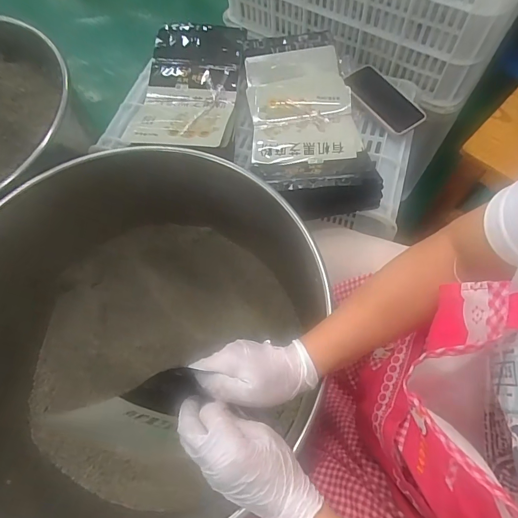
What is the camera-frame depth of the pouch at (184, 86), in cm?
70.6
